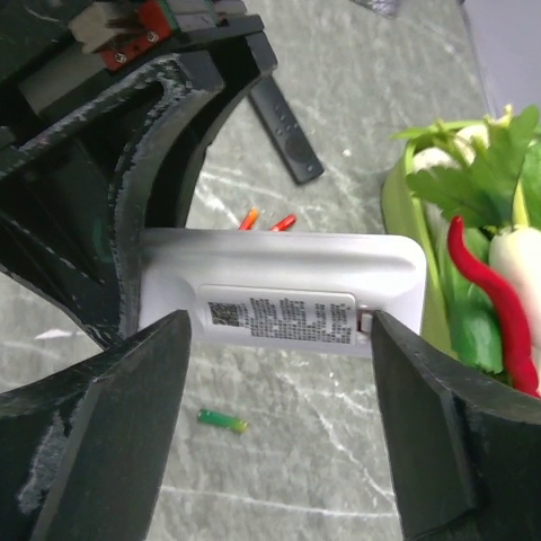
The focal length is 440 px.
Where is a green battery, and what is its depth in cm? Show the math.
Location: (211, 417)
Edge pixels: (199, 414), (245, 427)
Size in pixels = √((245 − 199)² + (427 − 414)²) = 48 px
Physical size ≈ 4.3 cm
Distance = focal length × physical size ÷ size in pixels = 440 × 4.3 ÷ 48 = 39.4 cm
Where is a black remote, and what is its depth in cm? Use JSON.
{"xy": [274, 112], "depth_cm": 48.0}
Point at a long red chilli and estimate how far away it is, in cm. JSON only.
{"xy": [504, 298], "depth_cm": 35.9}
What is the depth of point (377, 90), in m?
0.573
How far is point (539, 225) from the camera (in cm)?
42.7
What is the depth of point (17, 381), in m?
0.329
